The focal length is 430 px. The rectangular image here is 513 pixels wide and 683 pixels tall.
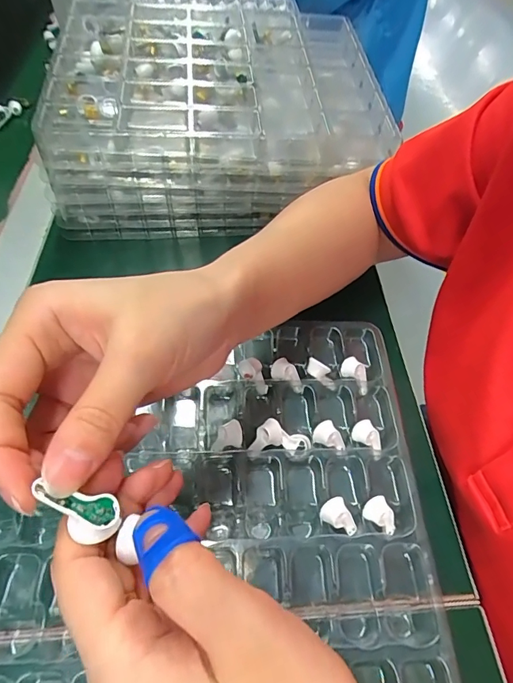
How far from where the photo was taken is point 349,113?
1.337ft

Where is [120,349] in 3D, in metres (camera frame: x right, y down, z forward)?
(-0.049, 0.003, 0.157)

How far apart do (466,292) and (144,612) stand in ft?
0.81

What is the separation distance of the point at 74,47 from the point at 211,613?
20.78 inches

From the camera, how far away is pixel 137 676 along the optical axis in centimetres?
11.8

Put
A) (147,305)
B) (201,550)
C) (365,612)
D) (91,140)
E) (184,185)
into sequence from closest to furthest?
1. (201,550)
2. (147,305)
3. (365,612)
4. (91,140)
5. (184,185)

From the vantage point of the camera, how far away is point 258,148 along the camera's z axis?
1.194 ft

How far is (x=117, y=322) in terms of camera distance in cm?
16.5

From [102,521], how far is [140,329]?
0.219 feet

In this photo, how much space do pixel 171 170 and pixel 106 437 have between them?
0.913ft

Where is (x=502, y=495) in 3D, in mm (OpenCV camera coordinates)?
(119, 75, 205)

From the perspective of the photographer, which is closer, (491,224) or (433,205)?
(491,224)

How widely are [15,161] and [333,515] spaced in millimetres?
788

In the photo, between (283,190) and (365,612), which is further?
(283,190)

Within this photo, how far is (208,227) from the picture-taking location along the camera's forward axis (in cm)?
41.0

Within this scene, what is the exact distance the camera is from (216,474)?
25.2 cm

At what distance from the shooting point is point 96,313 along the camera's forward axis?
0.17m

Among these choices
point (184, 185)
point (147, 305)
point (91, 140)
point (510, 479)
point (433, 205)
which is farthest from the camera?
point (184, 185)

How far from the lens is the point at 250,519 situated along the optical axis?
9.80 inches

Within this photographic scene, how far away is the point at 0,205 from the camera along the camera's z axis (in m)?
0.85

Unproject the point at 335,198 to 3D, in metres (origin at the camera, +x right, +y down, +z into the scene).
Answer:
(0.058, -0.105, 0.317)

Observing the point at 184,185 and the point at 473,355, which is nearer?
the point at 473,355

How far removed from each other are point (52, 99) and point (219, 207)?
17.8cm
